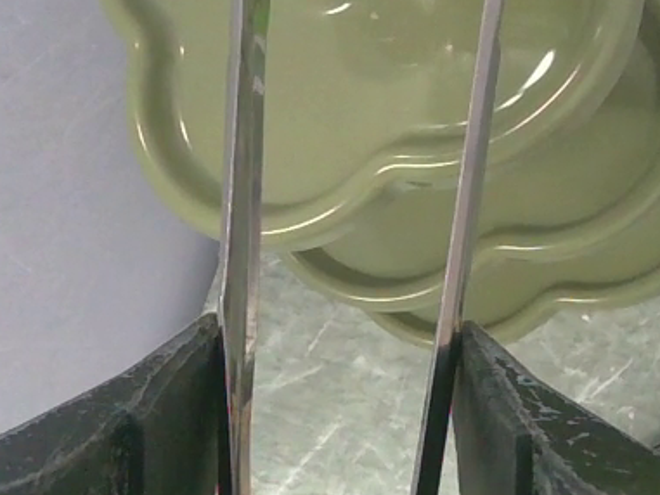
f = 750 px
* **distance camera to the point at (515, 68) (mm):** 218
* **estimated depth of the olive-green stand seen at (421, 78) (mm):** 232
* **nearer the camera, the point at (134, 118) or the point at (279, 327):** point at (134, 118)
